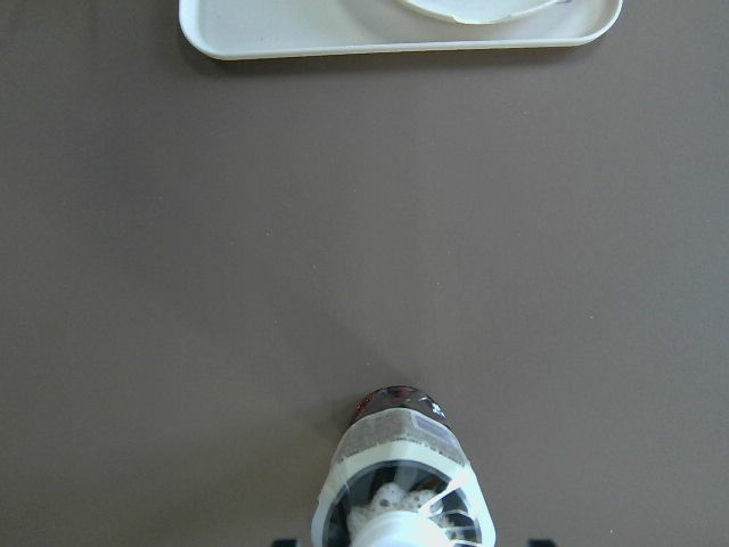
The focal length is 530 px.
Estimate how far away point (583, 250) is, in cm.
34.9
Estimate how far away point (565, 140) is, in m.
0.358
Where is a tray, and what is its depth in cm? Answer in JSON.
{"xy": [229, 29], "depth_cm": 37.8}
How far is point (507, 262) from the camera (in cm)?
35.1
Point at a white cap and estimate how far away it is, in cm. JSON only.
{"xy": [395, 529], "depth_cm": 14.5}
